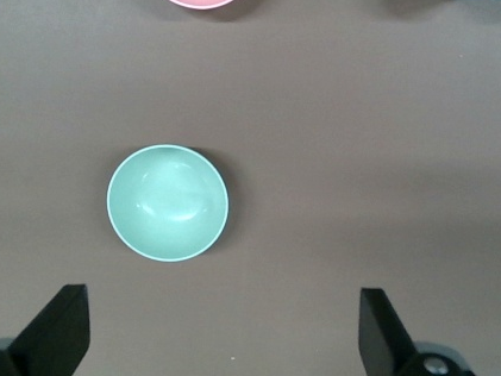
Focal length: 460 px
How far does the arm still need to advance before the fingertips are even with the green bowl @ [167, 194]? A rough figure will do. Say it as you would aloud.
Three hundred ninety-four millimetres

Sideways move to line up with the green bowl, please. A rough figure will do. Say it as you would aloud.
Ninety-seven millimetres to the left

